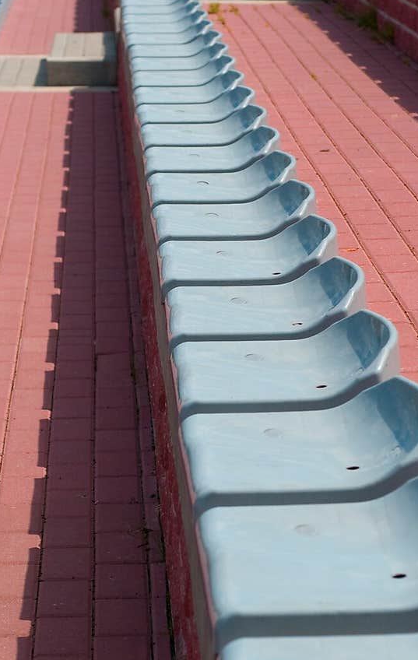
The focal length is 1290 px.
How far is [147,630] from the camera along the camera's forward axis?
3.56 meters

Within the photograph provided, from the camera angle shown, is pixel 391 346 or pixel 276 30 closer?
pixel 391 346

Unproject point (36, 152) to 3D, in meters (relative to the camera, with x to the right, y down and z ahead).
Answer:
(-1.16, -1.19, 8.67)

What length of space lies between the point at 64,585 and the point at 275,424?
3.56 ft

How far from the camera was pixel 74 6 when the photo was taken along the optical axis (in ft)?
50.3

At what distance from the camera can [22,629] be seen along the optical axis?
360 centimetres

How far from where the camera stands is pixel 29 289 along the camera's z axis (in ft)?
20.3

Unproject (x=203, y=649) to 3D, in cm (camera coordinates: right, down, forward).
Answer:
(-1, 65, 260)

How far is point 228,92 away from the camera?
22.4 ft

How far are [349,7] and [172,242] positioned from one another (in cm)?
670

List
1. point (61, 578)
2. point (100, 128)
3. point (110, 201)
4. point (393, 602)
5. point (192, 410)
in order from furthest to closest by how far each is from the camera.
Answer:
point (100, 128) → point (110, 201) → point (61, 578) → point (192, 410) → point (393, 602)

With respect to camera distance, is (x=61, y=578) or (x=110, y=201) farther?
(x=110, y=201)

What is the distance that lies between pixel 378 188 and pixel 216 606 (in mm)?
3794

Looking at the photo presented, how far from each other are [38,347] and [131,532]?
162 cm

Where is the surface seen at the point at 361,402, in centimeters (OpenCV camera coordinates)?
(37, 17, 308)

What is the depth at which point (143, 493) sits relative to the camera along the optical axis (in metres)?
4.30

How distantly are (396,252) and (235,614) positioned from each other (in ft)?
9.63

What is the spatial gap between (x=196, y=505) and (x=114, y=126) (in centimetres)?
713

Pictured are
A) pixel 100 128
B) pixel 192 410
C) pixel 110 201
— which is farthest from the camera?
pixel 100 128

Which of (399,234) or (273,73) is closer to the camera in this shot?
(399,234)

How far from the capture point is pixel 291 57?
880cm

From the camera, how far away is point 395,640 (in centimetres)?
220

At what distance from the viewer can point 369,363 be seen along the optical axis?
10.8 ft
